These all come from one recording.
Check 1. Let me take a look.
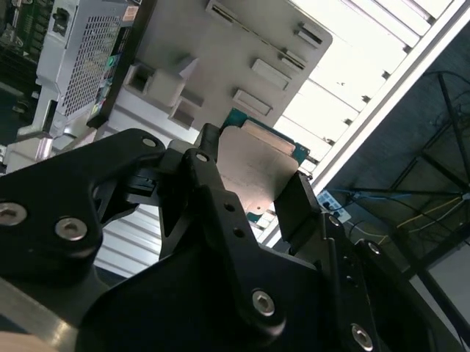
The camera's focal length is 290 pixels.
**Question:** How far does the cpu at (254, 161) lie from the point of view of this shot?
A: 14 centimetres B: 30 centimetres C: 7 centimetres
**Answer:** A: 14 centimetres

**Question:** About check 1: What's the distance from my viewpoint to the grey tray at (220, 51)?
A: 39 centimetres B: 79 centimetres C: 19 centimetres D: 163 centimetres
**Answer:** A: 39 centimetres

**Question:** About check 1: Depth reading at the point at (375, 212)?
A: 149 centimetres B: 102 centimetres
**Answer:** A: 149 centimetres

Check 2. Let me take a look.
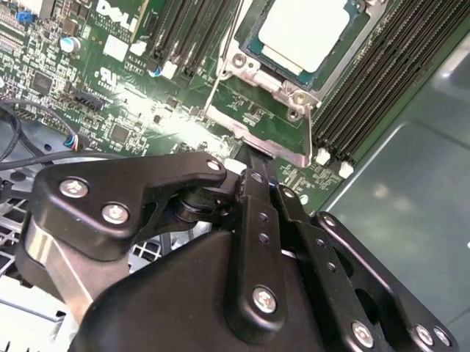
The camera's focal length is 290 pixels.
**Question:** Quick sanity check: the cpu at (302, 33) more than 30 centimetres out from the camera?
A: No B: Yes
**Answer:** A: No

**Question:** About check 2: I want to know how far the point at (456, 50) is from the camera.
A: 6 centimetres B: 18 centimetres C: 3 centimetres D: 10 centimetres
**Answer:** B: 18 centimetres

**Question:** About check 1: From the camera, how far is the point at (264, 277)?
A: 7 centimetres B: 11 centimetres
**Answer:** A: 7 centimetres

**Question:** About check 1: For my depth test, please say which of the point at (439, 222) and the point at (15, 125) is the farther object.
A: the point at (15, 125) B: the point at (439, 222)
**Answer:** B: the point at (439, 222)

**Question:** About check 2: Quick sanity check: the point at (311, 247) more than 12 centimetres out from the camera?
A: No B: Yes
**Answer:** A: No

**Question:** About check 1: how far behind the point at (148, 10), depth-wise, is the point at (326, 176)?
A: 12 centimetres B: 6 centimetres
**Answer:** A: 12 centimetres

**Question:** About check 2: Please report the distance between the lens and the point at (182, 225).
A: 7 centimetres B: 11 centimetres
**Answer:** B: 11 centimetres

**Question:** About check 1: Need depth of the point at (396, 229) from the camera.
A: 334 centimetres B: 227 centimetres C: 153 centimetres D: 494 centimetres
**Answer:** C: 153 centimetres

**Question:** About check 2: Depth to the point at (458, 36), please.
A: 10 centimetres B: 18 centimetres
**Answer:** B: 18 centimetres

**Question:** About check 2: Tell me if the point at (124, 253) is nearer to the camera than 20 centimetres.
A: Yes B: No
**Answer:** A: Yes

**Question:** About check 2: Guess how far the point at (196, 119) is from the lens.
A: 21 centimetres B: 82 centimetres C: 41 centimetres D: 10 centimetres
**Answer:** A: 21 centimetres

